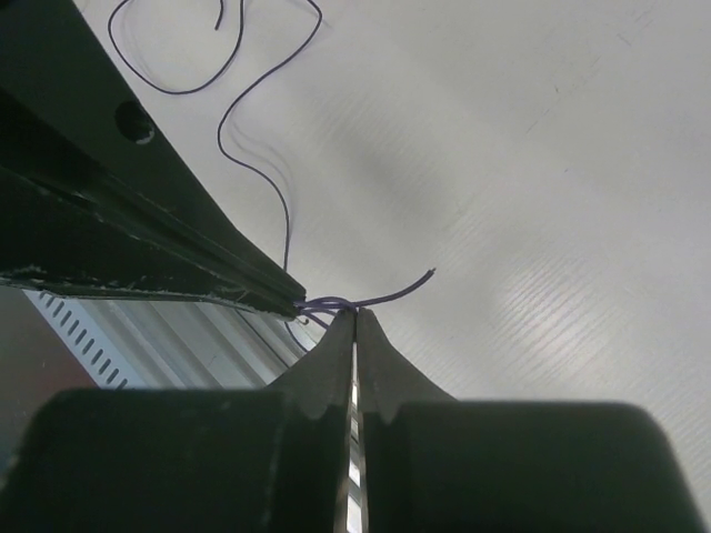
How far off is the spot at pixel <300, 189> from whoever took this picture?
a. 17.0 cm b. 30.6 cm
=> b
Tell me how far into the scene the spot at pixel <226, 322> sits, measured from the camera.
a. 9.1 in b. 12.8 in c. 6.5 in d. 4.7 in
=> b
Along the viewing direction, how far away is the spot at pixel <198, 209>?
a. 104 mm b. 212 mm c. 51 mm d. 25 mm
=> a
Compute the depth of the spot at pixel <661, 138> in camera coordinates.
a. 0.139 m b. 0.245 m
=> b
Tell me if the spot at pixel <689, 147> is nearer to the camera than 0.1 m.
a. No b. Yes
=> a
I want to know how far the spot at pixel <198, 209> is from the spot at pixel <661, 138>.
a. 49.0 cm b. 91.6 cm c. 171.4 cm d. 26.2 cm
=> d
